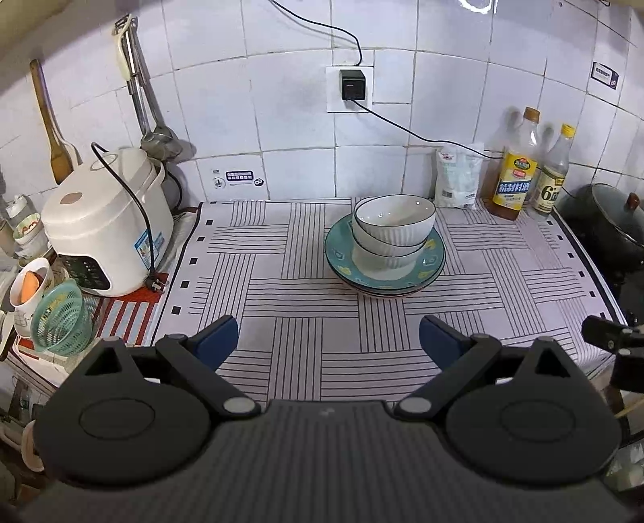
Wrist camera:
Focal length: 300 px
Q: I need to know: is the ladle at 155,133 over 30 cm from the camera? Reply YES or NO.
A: YES
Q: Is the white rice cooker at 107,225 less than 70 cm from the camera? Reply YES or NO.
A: YES
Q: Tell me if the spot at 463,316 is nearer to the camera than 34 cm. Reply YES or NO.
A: NO
